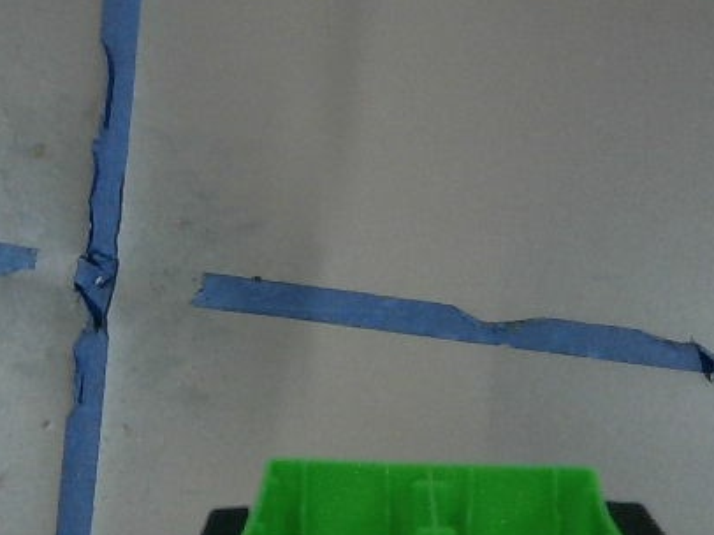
How far into the scene is the surface at (269, 50), counting from the camera?
Answer: approx. 22 centimeters
In three-dimensional space, how far apart are the surface at (607, 62) and the surface at (484, 337)?
Answer: approx. 8 centimeters
Compute the depth of the surface at (407, 300) in camera coordinates.
Answer: approx. 23 centimeters
Let me check the distance from the surface at (378, 131) to the surface at (269, 50).
Answer: approx. 4 centimeters
Say whether the surface at (378, 131) is located less than 37 centimeters from the camera that shot this. Write 1 for yes and 0 for no.
Answer: 1
What distance is there between the surface at (560, 305) and the surface at (528, 361)?
Answer: approx. 2 centimeters
